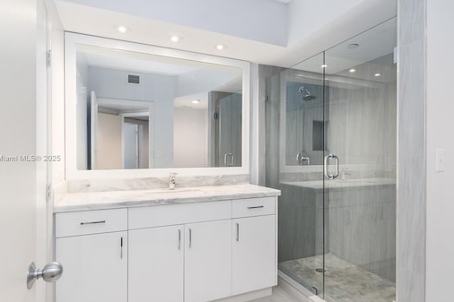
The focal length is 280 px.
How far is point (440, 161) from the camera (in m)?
1.500
